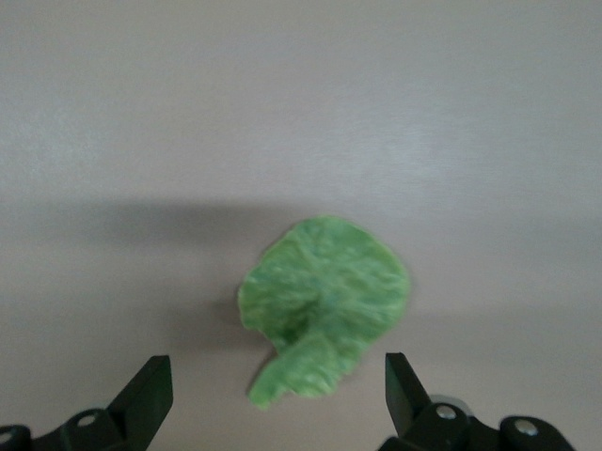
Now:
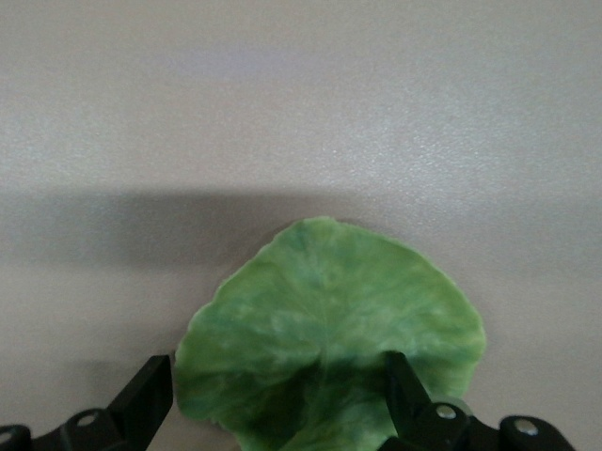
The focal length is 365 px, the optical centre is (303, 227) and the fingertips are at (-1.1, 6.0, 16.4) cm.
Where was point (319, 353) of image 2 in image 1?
[317, 294]
